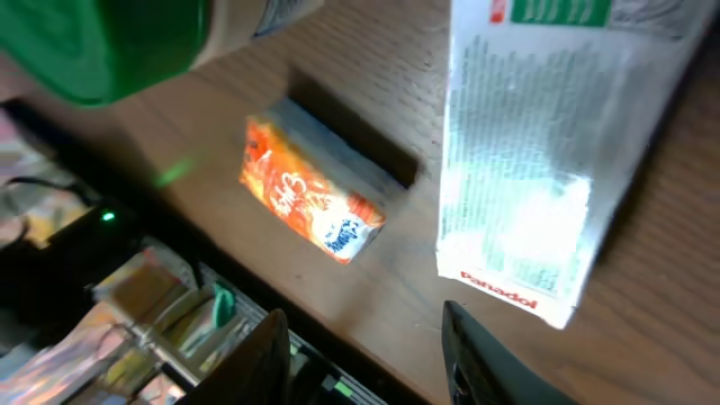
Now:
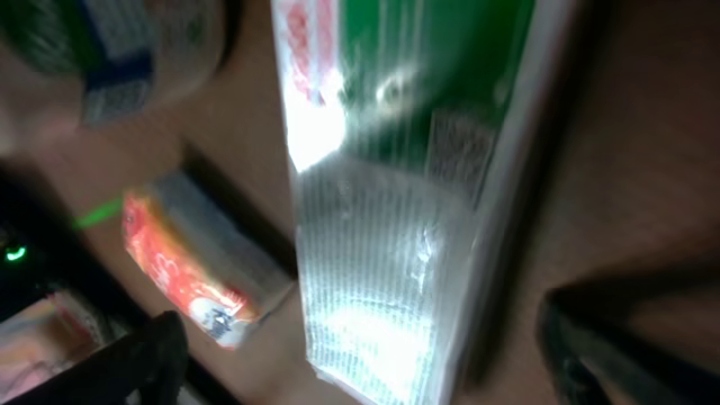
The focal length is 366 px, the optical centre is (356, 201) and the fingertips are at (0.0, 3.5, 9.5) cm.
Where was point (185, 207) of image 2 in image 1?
[302, 129]
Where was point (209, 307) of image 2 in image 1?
[336, 218]
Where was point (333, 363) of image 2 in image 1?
[467, 251]
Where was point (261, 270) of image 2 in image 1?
[379, 181]
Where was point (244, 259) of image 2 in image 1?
[363, 171]
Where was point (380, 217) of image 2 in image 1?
[547, 82]
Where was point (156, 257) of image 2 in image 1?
[282, 177]
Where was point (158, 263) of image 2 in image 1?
[283, 183]
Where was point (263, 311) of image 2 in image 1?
[386, 215]
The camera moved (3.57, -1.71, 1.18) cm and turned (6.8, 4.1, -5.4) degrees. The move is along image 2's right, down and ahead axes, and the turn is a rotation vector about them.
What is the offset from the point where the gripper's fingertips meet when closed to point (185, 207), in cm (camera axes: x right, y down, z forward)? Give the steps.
In image 1: (302, 129)
Lens distortion: small
With the camera's turn undone = (302, 129) rotated by (-6.8, -4.1, 5.4) degrees = (281, 167)
Parallax in x = 281 - 185 = 96 px
Pixels from centre = 281 - 356 = -75 px
Depth = (focal length * move right - pixels from centre * move ahead) / parallax = (366 * 3.57 - (-75) * 1.18) / 96 = (1306.62 - (-88.5)) / 96 = 1395.12 / 96 = 14.5 cm
Right of the camera = (x - centre x) * depth / focal length = (185 - 356) * 14.5 / 366 = -6.8 cm
Down from the camera = (y - centre y) * depth / focal length = (207 - 201) * 14.5 / 366 = 0.2 cm
From the fingertips = (right, down, depth) - fingertips = (-6.8, 0.2, 14.5) - (0.0, 3.5, 9.5) = (-6.8, -3.3, 5.0) cm
Would closing now pinch that exact spot? no
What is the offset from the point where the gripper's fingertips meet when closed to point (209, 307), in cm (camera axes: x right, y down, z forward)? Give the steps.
In image 1: (336, 218)
Lens distortion: small
With the camera's turn undone = (336, 218) rotated by (-6.8, -4.1, 5.4) degrees = (306, 259)
Parallax in x = 306 - 209 = 97 px
Pixels from centre = 306 - 356 = -50 px
Depth = (focal length * move right - pixels from centre * move ahead) / parallax = (366 * 3.57 - (-50) * 1.18) / 97 = (1306.62 - (-59)) / 97 = 1365.62 / 97 = 14.1 cm
Right of the camera = (x - centre x) * depth / focal length = (209 - 356) * 14.1 / 366 = -5.7 cm
Down from the camera = (y - centre y) * depth / focal length = (307 - 201) * 14.1 / 366 = 4.1 cm
From the fingertips = (right, down, depth) - fingertips = (-5.7, 4.1, 14.1) - (0.0, 3.5, 9.5) = (-5.7, 0.6, 4.6) cm
Would closing now pinch that exact spot? no
